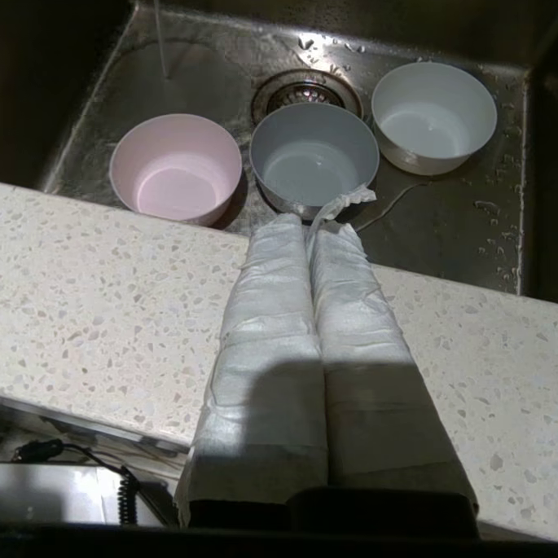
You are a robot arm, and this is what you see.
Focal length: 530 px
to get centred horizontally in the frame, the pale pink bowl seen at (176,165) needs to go right.
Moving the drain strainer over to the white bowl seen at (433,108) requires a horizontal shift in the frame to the right.
